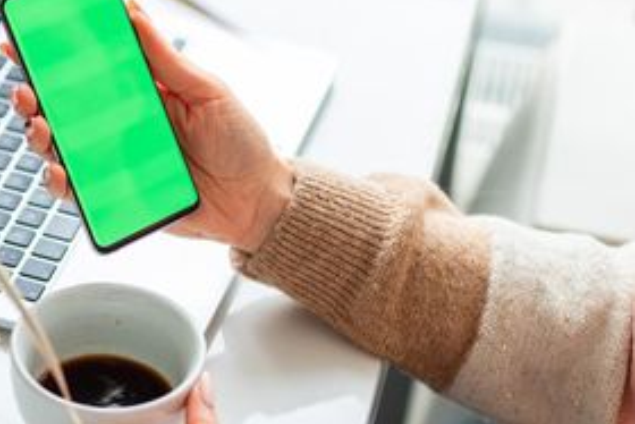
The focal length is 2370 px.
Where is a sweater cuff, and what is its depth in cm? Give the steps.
Location: (325, 239)
Opposite edges: (280, 286), (377, 187)
Size in pixels = sqrt((377 - 280)^2 + (286 - 187)^2) = 139 px
Real size ≈ 7.2 cm
Distance from the camera = focal length * real size / size in pixels = 2370 * 7.2 / 139 = 122.8 cm
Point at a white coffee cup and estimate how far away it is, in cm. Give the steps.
Location: (109, 336)
Opposite edges: (23, 420), (189, 316)
Size in pixels = sqrt((189 - 23)^2 + (420 - 316)^2) = 196 px
Real size ≈ 9.5 cm
Distance from the camera = focal length * real size / size in pixels = 2370 * 9.5 / 196 = 114.9 cm
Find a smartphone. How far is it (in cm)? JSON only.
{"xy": [100, 103], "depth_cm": 119.0}
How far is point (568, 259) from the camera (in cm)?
123.5
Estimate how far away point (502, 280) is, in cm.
122.8
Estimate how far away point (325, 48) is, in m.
1.365
